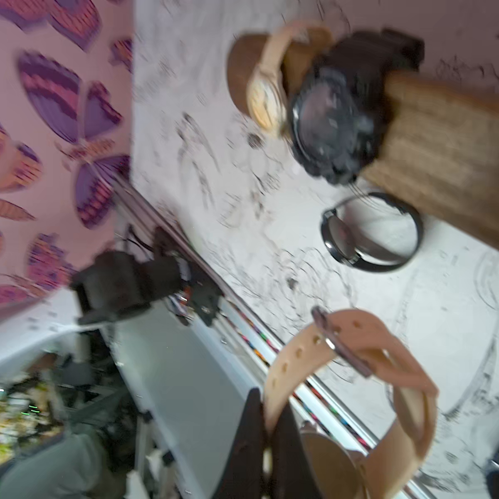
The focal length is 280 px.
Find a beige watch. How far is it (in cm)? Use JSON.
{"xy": [265, 94], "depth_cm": 17.2}
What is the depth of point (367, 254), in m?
0.241
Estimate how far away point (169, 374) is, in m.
0.604
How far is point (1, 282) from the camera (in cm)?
58.5
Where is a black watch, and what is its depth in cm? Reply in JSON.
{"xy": [337, 106], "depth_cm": 13.1}
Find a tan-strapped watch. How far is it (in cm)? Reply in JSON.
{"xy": [327, 337], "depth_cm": 7.5}
